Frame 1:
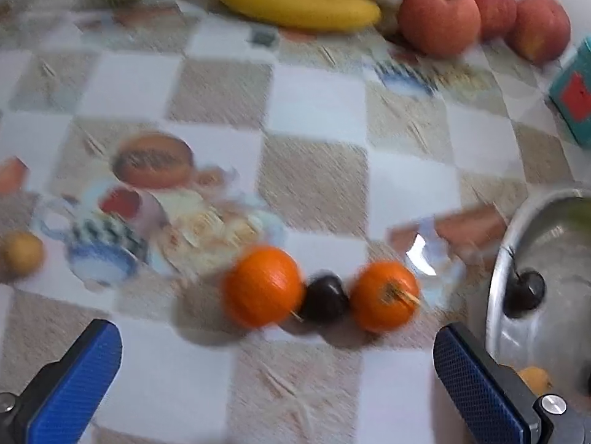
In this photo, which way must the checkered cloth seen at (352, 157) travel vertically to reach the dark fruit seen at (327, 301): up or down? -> down
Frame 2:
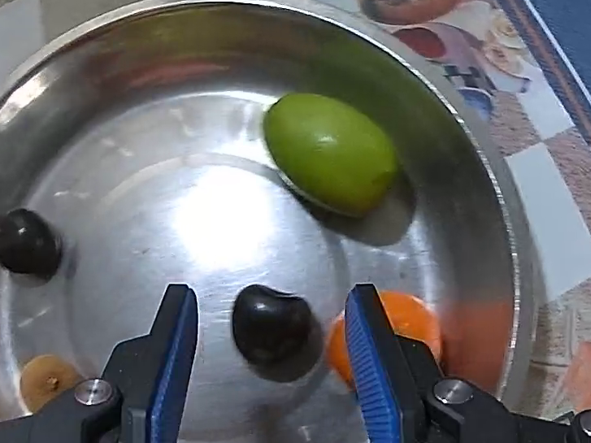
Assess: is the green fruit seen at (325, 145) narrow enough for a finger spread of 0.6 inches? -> no
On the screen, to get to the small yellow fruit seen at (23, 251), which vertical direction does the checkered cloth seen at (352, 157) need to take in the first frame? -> down
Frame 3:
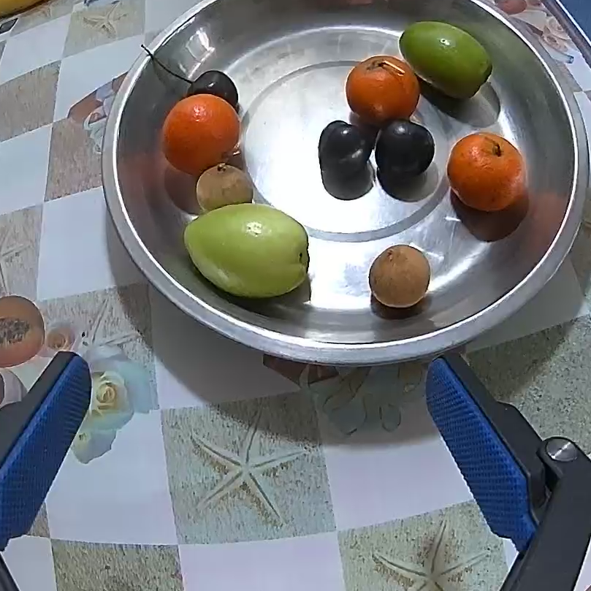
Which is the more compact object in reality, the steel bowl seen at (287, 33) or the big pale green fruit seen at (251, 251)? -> the big pale green fruit
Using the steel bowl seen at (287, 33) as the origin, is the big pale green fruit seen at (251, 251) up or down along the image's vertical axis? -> down
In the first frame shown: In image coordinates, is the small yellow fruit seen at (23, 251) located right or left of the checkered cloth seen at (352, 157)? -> left
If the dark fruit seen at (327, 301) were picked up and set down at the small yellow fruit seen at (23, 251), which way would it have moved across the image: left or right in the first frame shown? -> left
